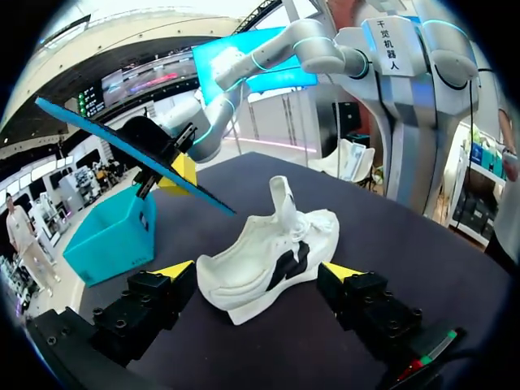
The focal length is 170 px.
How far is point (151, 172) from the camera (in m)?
0.21
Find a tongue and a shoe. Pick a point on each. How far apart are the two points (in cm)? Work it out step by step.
Tongue: at (280, 190), depth ~ 25.2 cm
Shoe: at (279, 251), depth ~ 22.4 cm
Offset in the image plane ~ 8.4 cm
Depth offset = 25.2 - 22.4 = 2.8 cm
Straight-line distance = sqrt(offset in the image plane**2 + depth offset**2) = sqrt(8.4**2 + 2.8**2) = 8.9 cm
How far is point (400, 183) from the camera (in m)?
0.56
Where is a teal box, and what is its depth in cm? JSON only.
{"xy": [122, 223], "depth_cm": 30.6}
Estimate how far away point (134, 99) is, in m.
4.27
